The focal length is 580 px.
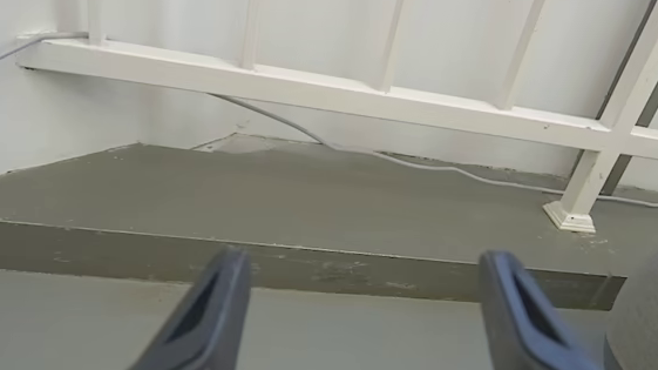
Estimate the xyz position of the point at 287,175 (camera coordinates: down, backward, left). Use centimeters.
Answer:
(-1.5, -94.0, 6.6)

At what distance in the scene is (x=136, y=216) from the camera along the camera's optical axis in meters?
0.758

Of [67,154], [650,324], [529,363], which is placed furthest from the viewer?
[67,154]

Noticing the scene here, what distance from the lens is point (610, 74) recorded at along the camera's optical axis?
43.57 inches

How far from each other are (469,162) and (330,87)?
44.2 cm

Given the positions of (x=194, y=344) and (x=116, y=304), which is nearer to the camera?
(x=194, y=344)

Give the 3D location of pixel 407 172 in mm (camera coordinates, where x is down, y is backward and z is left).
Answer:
(-23, -1034, -142)

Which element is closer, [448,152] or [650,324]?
[650,324]

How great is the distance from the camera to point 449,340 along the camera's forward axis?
0.771m

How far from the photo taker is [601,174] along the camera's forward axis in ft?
3.056

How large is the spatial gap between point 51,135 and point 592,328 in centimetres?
83.3

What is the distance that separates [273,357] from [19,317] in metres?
0.300

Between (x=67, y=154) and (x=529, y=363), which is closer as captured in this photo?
(x=529, y=363)

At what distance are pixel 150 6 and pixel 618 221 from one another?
2.853ft

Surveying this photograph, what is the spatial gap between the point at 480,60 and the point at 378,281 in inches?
18.65

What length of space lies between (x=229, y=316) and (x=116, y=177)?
798mm

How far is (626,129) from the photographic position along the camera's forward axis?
893mm

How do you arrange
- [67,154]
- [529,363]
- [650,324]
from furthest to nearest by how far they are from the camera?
1. [67,154]
2. [650,324]
3. [529,363]

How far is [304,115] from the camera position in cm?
102.9

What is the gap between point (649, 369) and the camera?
59.3 cm

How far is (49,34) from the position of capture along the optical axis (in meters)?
0.737

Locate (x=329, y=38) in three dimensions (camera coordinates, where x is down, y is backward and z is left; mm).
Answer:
(-252, -1016, -1)

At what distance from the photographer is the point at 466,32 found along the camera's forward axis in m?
1.010
